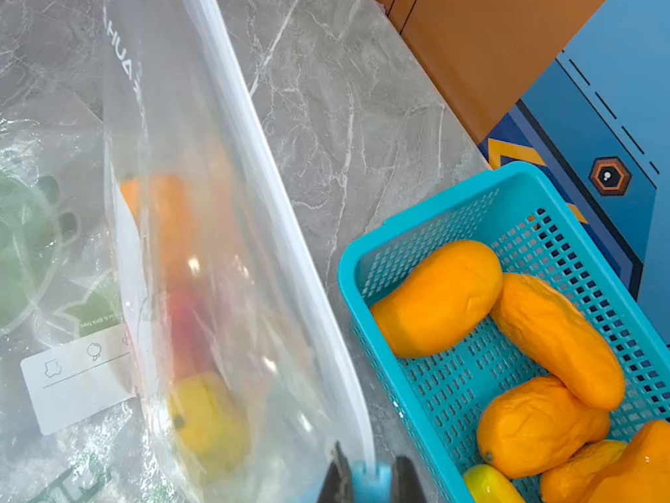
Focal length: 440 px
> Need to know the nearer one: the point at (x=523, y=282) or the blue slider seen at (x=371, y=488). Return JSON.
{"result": "blue slider seen at (x=371, y=488)"}
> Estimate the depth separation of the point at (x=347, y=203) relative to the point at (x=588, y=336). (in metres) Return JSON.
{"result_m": 0.088}
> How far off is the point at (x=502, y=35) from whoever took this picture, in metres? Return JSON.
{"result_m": 0.510}
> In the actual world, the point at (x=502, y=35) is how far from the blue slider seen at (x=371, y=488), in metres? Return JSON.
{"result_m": 0.548}
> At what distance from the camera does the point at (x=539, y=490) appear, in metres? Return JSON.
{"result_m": 0.421}
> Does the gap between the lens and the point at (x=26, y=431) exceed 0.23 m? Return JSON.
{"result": true}
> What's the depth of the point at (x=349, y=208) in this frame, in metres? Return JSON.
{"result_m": 0.489}
